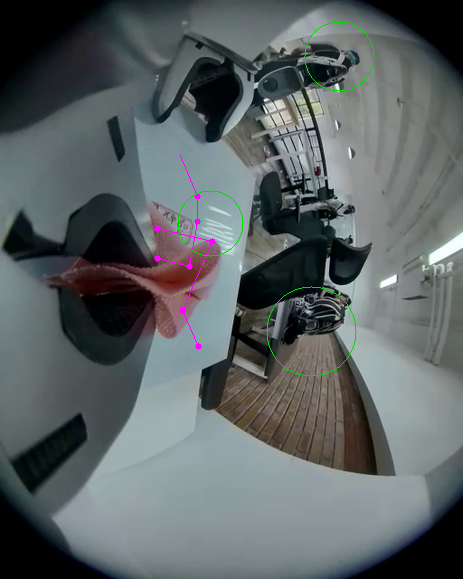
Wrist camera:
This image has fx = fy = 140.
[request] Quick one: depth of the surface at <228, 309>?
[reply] About 0.206 m from the camera.
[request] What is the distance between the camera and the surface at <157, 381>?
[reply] The depth is 0.120 m.
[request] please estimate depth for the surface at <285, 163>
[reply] The depth is 2.494 m.
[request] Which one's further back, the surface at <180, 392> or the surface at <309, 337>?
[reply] It would be the surface at <309, 337>.
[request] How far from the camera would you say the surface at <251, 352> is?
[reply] Roughly 1.269 m.
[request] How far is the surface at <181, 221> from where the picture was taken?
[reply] 0.127 m from the camera.
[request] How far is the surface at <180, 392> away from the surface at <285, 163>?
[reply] I get 4.161 m.
